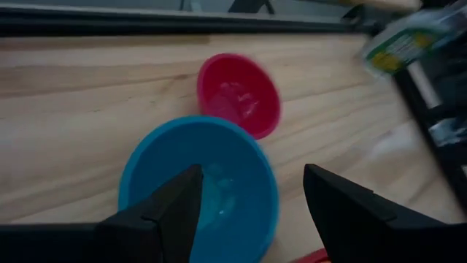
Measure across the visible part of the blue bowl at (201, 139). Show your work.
True size ≈ 15.4 cm
Edge pixels: (142, 140), (272, 237)
Size in the image = √((272 - 142)² + (237 - 140)²) = 162 px
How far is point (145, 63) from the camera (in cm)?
29.8
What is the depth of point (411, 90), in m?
0.60
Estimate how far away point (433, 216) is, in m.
0.50
